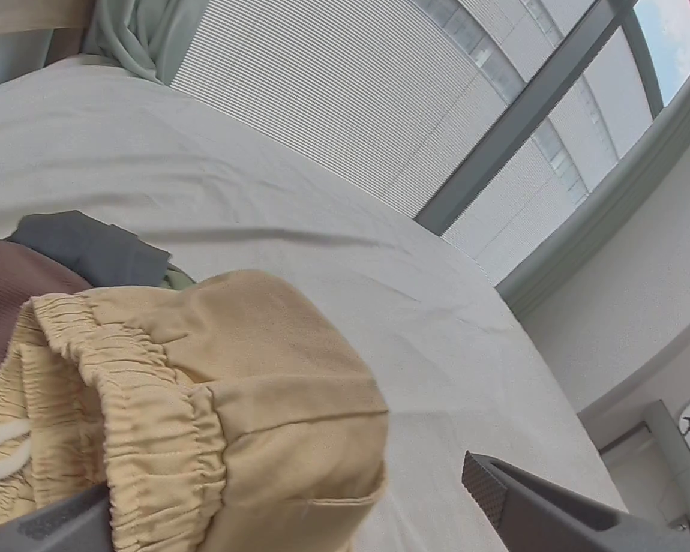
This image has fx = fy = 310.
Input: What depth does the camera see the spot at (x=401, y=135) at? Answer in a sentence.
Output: The picture puts the spot at (x=401, y=135) at a depth of 4.2 feet.
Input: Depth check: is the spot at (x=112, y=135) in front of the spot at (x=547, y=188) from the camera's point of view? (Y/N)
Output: Y.
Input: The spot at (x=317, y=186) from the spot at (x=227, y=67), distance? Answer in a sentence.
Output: Measured point to point, the spot at (x=317, y=186) and the spot at (x=227, y=67) are 1.8 feet apart.
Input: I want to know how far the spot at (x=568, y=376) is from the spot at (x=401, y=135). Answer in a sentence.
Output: The segment joining the spot at (x=568, y=376) and the spot at (x=401, y=135) has a length of 5.7 feet.
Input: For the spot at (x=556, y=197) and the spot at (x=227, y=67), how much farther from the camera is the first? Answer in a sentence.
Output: Measured from the camera, the spot at (x=556, y=197) sits behind the spot at (x=227, y=67) by 2.2 feet.
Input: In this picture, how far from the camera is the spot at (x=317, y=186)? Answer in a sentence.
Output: The spot at (x=317, y=186) lies at roughly 2.9 feet from the camera.
